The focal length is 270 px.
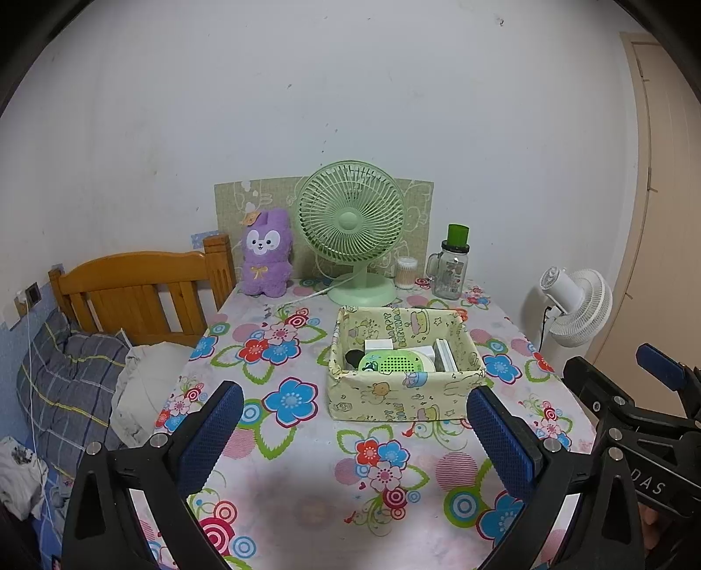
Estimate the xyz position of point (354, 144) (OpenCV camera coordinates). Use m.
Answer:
(0.003, -0.410, 0.593)

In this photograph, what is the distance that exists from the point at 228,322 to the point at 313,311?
0.197 meters

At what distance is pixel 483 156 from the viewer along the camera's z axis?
617 mm

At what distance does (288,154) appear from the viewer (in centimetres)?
59.1

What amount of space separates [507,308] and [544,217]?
0.363 metres

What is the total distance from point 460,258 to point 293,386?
476mm

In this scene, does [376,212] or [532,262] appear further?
[532,262]

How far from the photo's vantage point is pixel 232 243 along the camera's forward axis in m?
0.688

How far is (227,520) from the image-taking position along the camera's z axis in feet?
0.674

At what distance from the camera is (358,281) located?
0.652 m

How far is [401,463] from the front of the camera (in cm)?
29.0

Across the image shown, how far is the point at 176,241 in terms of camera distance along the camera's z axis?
66.0 centimetres

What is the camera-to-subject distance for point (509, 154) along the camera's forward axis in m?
0.612

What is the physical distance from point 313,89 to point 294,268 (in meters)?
0.500

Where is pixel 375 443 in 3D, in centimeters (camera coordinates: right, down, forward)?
(2.9, 17.8, 31.6)

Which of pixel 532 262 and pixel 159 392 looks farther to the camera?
pixel 532 262

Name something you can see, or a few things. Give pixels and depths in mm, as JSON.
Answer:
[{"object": "green desk fan", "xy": [351, 219], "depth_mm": 473}, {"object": "yellow fabric box", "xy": [405, 386], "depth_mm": 301}, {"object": "flowered worktop", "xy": [307, 496], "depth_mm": 249}]

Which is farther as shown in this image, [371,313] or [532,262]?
[532,262]
